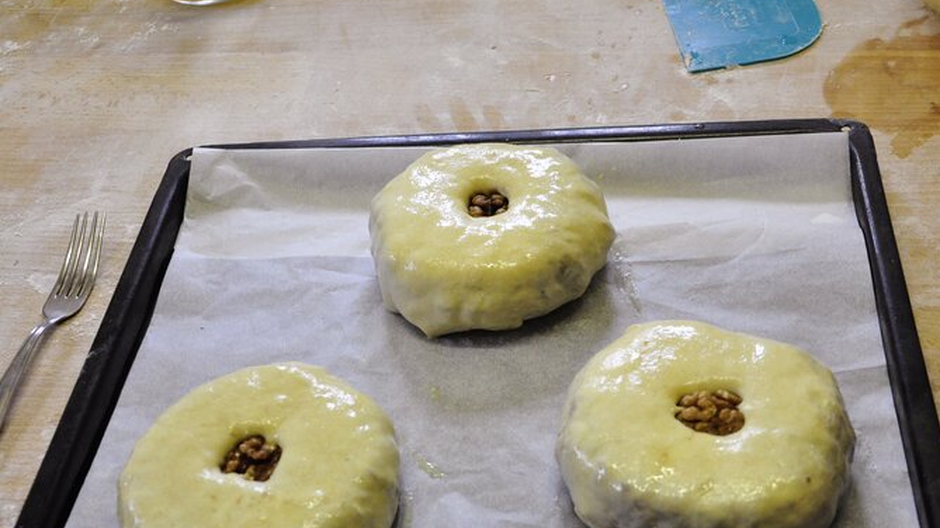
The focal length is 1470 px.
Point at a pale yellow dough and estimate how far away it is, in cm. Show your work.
Pixel: (706, 471)
Edges: (562, 423), (846, 473)
Size in pixels = sqrt((846 - 562)^2 + (473 - 423)^2) = 288 px
Physical size ≈ 14.2 cm
Distance from the camera = focal length * physical size / size in pixels = 1470 * 14.2 / 288 = 72.5 cm
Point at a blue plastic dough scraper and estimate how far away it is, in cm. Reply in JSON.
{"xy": [735, 6], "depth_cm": 109.2}
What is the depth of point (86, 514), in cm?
76.3
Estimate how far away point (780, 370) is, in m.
0.754
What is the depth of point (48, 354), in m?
0.878
